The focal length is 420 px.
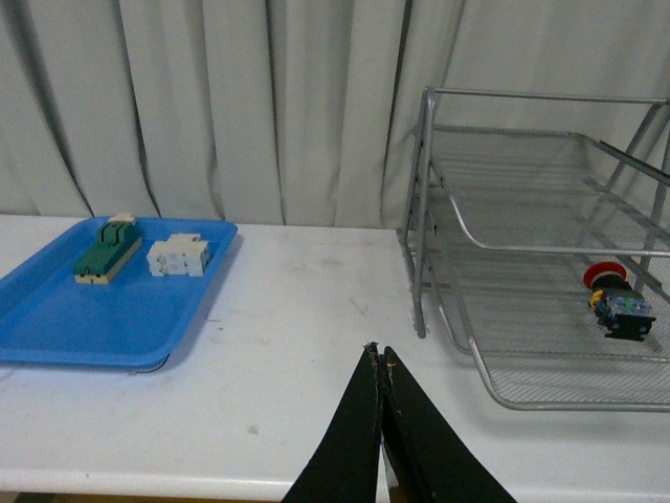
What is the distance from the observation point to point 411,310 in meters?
0.546

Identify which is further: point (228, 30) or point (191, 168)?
point (191, 168)

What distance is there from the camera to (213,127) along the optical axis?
64.2cm

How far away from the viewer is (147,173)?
0.697m

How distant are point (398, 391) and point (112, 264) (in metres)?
0.600

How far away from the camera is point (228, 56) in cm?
57.7

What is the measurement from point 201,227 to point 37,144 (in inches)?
10.83

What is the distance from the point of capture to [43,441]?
1.206 ft

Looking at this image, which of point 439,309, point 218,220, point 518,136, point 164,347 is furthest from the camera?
point 218,220

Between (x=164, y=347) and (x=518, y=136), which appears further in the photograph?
(x=518, y=136)

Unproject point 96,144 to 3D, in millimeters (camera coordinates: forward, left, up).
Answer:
(653, 375, 179)

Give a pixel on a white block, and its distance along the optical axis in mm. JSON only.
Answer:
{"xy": [179, 257], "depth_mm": 586}

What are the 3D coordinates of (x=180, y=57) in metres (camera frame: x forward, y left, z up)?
(0.577, 0.214, 0.279)

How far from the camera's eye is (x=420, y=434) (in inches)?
2.77

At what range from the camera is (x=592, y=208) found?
0.639m

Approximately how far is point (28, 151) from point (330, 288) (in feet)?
1.695

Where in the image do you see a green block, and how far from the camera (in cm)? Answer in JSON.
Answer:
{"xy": [108, 253], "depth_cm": 59.0}

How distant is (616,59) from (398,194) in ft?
1.159

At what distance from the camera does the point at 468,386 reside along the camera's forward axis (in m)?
0.435
